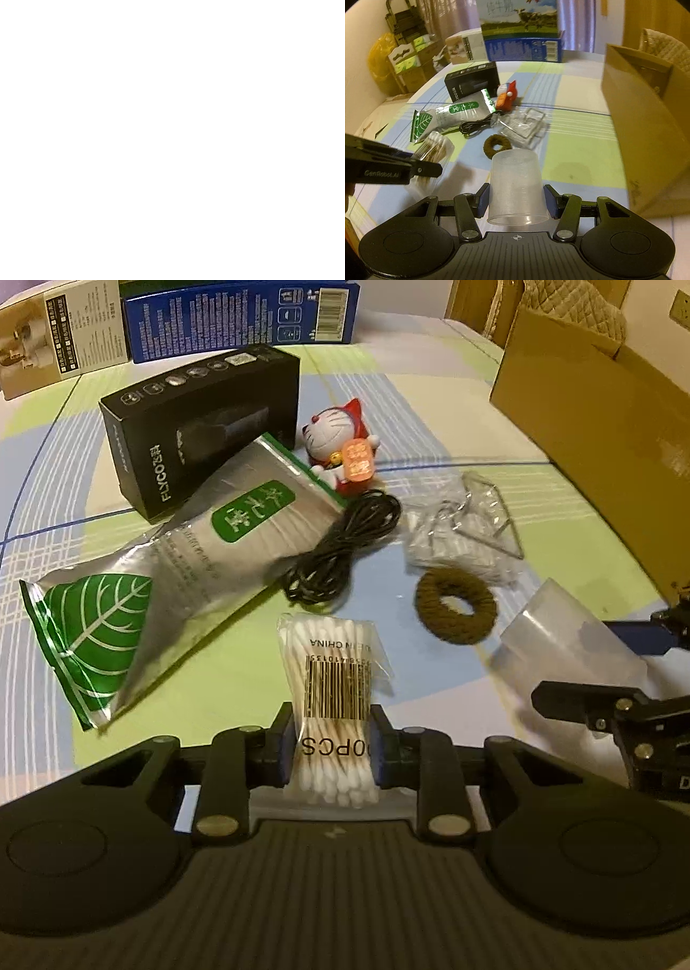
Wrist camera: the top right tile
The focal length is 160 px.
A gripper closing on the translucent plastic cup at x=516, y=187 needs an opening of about 44 millimetres.
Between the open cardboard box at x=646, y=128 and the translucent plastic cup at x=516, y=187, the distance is 163 millimetres.
